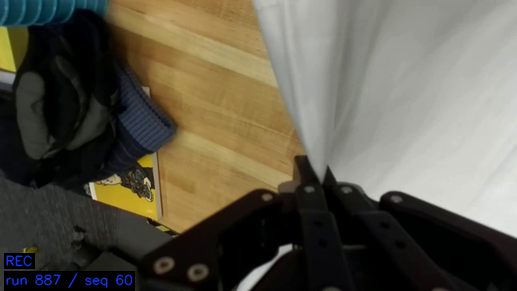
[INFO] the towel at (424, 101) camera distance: 11.2 inches.
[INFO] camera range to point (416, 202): 4.6 inches.
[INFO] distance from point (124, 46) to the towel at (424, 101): 14.5 inches.
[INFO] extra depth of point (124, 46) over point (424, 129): 4.2 inches.
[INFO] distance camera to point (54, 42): 13.0 inches.
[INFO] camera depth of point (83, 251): 97.9 inches.
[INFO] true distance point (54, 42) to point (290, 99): 12.5 inches.
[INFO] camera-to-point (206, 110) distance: 15.4 inches.
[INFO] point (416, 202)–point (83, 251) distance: 116.1 inches.
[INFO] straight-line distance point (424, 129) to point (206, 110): 10.0 inches.
